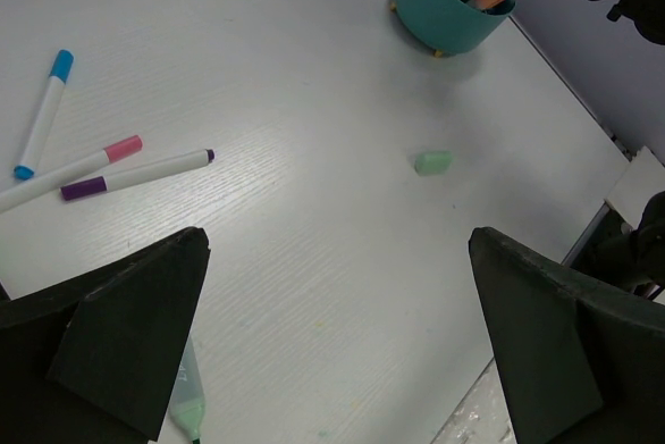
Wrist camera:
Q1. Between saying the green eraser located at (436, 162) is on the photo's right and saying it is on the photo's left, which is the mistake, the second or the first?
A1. the second

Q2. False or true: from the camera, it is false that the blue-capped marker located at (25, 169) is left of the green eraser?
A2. false

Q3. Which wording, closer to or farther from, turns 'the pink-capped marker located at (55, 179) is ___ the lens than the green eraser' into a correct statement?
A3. closer to

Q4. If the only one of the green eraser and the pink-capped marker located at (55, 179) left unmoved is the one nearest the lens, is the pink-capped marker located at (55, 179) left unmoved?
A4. yes

